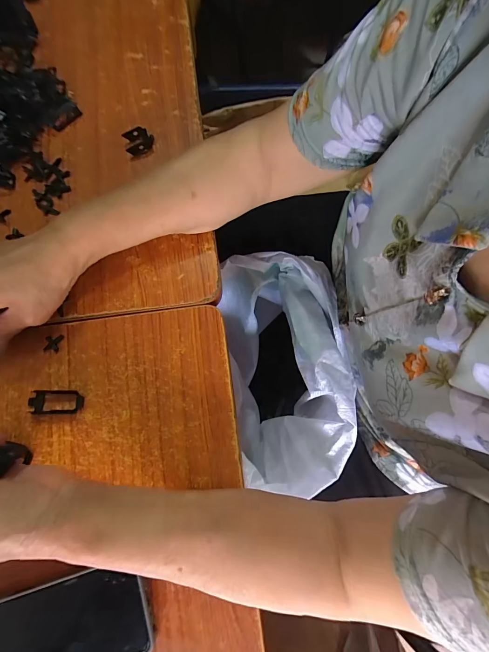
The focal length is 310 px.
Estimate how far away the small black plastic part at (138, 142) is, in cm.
35.7
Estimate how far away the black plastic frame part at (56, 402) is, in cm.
30.2
